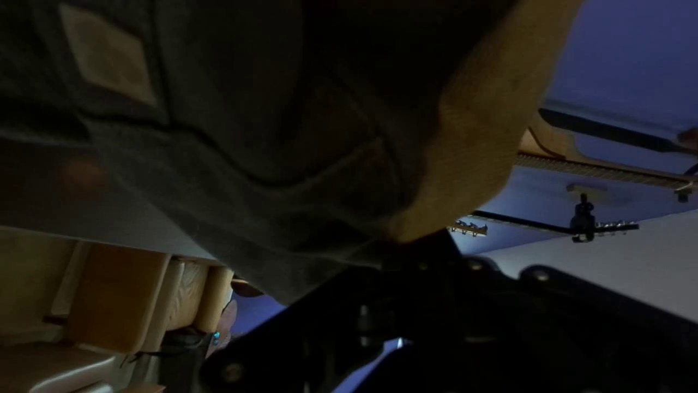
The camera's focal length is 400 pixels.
How far is the point at (367, 310) to the point at (559, 288), in cm? Round it.

~5 centimetres

Depth to the point at (367, 310), please. Answer in cm. Round it.

~12 centimetres

How far is the point at (363, 340) from where the picture was taken, in cm? Round it.

~12 centimetres

